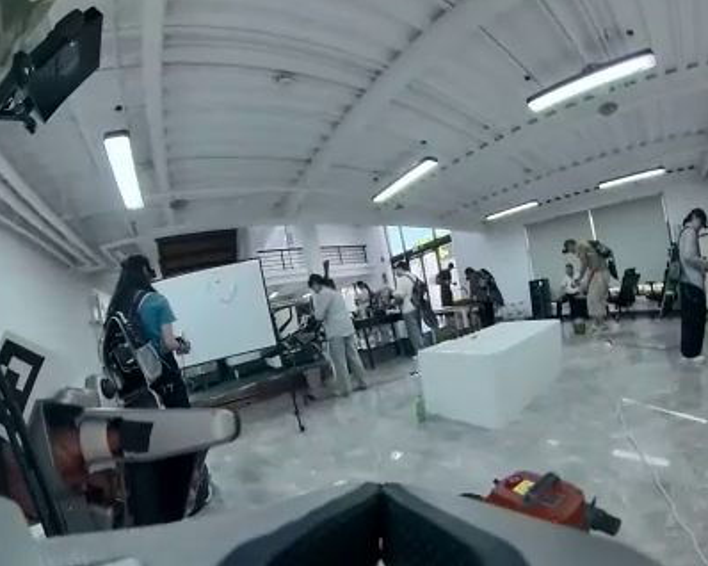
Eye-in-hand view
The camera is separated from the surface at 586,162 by 352.6 cm.
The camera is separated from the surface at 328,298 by 315.4 cm.
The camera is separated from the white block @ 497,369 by 154.5 cm.
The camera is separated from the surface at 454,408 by 181.9 cm.
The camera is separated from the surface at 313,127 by 268.6 cm.
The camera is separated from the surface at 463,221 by 548.7 cm.
